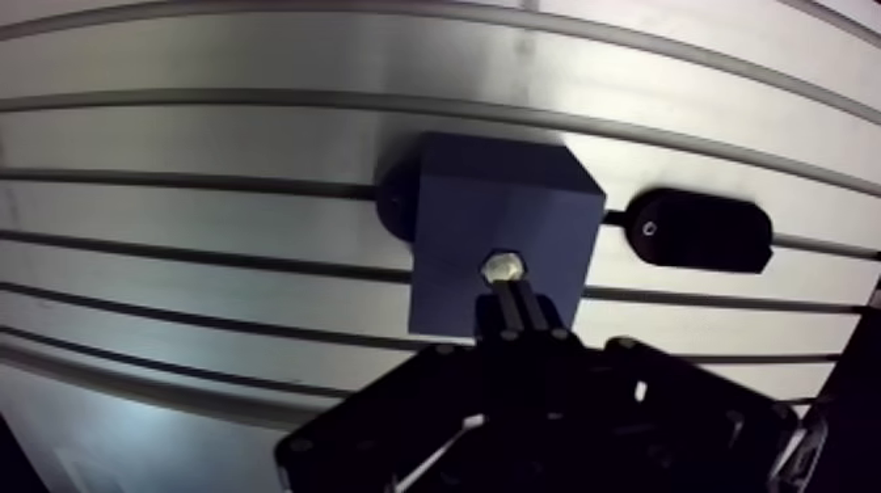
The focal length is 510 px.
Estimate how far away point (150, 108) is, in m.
0.245
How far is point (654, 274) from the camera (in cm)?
28.4
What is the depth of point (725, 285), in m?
0.286
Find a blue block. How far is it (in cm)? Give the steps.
Position in the image: (511, 199)
Edge pixels: (415, 233), (593, 243)
Span in the image = sqrt((593 - 415)^2 + (243 - 233)^2) = 178 px
True span: about 7.3 cm
Depth = focal length * true span / span in the image = 510 * 7.3 / 178 = 20.9 cm
